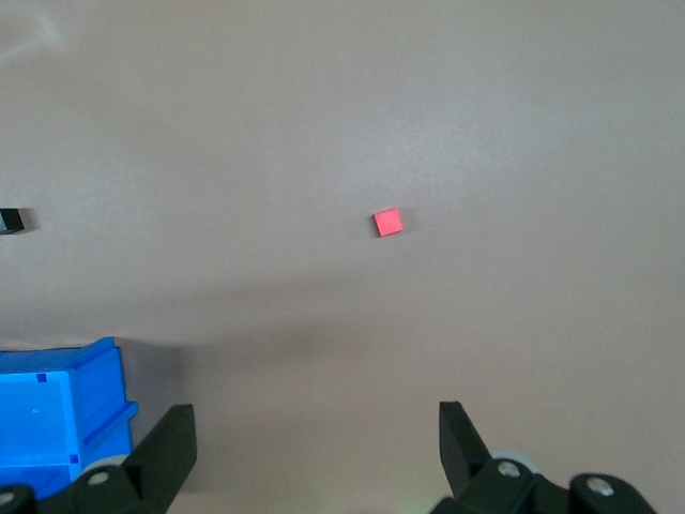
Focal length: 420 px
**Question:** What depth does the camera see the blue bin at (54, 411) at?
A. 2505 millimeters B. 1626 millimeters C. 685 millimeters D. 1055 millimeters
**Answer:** C. 685 millimeters

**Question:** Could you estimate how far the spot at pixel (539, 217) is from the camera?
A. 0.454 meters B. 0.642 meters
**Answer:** B. 0.642 meters

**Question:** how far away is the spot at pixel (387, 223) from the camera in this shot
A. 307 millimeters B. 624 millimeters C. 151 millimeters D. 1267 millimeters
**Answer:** B. 624 millimeters

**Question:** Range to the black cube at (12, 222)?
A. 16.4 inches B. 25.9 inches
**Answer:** B. 25.9 inches

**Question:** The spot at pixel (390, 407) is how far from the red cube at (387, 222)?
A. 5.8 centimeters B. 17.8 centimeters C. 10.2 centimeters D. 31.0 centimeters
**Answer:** D. 31.0 centimeters

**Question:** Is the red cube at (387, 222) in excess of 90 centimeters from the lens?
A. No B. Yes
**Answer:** A. No

